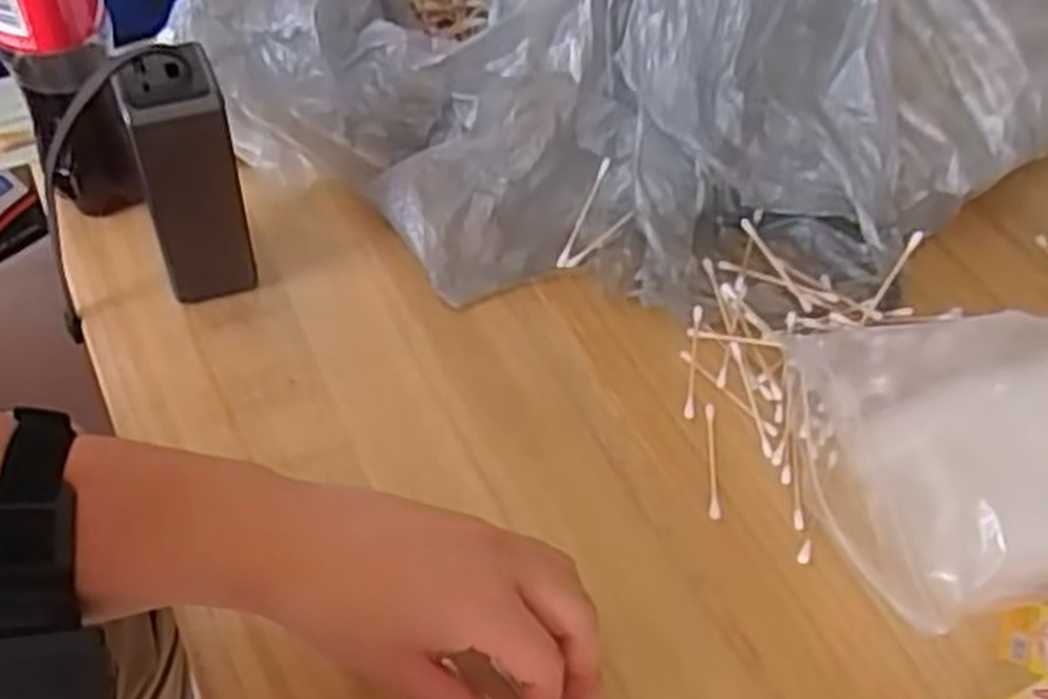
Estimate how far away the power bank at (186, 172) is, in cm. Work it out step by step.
Edge pixels: (156, 40), (225, 298)
True size ≈ 14.2 cm
Size in pixels = √((225 − 156)² + (298 − 40)²) = 267 px
Focal length ≈ 990 px
Depth = focal length × true size / size in pixels = 990 × 14.2 / 267 = 52.7 cm
